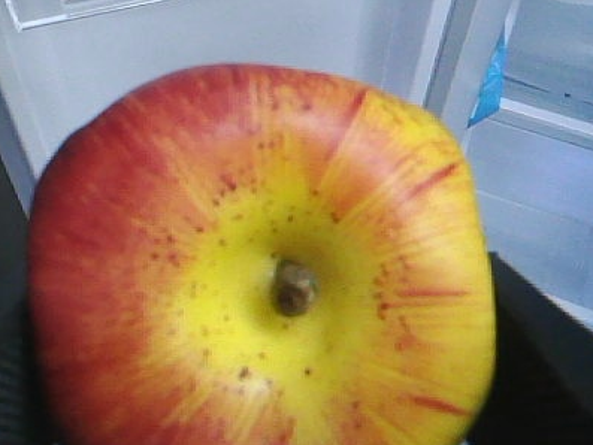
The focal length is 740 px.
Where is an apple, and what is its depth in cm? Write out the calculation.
Pixel: (257, 230)
Endpoints: (29, 281), (490, 281)
Size in the image = 490 − 29 = 461 px
Real size ≈ 5.9 cm
Depth = focal length × real size ÷ size in the image = 740 × 5.9 ÷ 461 = 9.5 cm
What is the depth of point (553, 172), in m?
1.322
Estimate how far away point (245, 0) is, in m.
0.517
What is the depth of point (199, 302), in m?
0.089
